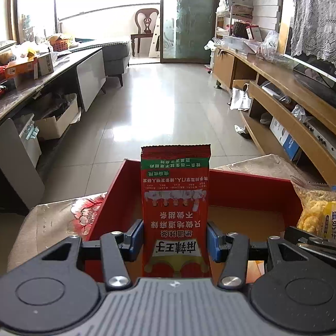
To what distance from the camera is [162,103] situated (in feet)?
3.992

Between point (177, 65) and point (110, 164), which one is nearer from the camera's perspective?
point (110, 164)

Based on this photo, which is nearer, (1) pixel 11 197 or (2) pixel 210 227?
(2) pixel 210 227

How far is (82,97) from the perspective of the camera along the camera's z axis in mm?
869

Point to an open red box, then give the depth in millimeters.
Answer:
(248, 186), 253 millimeters

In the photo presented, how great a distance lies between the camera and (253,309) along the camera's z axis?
1.67 inches

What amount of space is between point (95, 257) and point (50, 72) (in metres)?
0.807

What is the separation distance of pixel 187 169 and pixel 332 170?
0.409 metres

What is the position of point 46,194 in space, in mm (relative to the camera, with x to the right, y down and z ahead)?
(-477, 95, 638)

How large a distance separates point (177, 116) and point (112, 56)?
782 millimetres

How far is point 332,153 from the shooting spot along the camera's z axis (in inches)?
14.03

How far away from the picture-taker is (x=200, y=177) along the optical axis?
14.5cm

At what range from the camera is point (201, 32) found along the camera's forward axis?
2.083 metres

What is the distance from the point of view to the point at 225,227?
0.852 ft

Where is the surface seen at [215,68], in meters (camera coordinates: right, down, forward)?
(0.371, -0.799, 1.360)

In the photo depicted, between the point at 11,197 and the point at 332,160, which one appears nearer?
the point at 332,160

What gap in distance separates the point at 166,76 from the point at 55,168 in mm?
1417

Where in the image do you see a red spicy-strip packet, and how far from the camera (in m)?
(175, 207), 0.139 m

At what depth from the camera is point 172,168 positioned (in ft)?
0.486
